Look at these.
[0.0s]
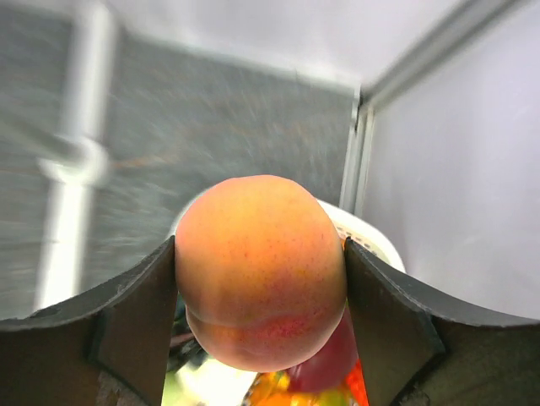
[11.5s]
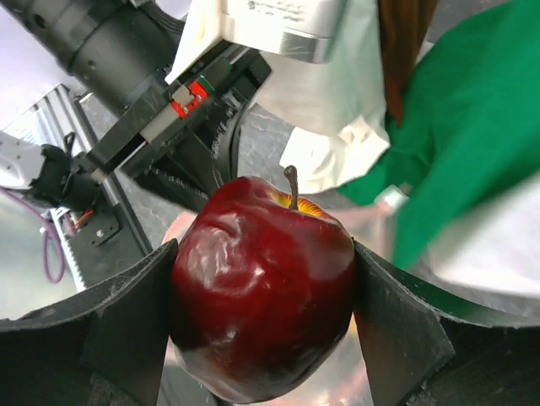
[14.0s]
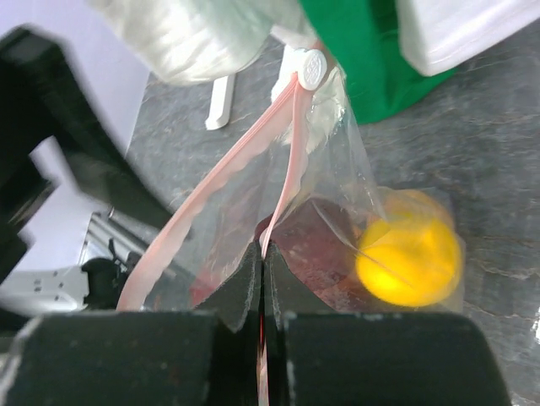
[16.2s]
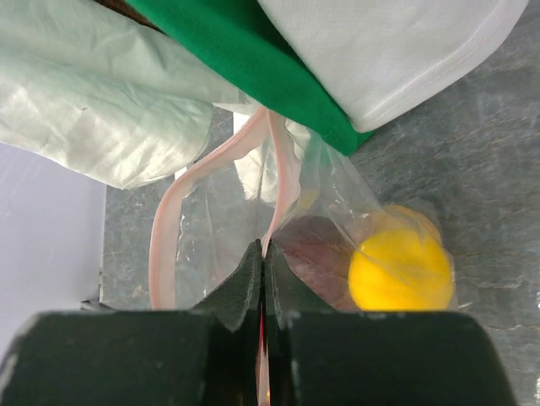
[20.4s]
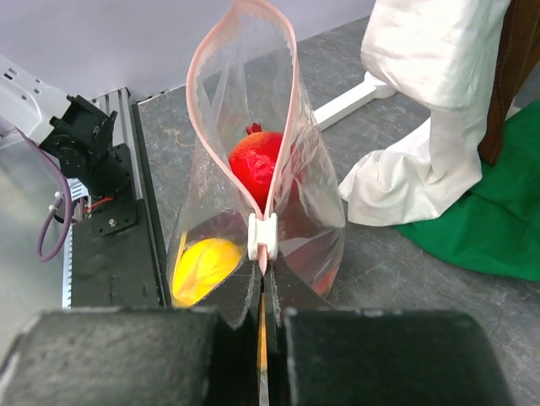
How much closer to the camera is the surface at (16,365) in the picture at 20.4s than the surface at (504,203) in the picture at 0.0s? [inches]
8.3
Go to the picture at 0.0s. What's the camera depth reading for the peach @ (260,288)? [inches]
4.3
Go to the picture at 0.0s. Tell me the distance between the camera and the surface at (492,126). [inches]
10.5
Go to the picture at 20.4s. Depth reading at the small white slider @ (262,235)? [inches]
4.7
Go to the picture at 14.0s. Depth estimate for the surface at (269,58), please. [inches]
20.5
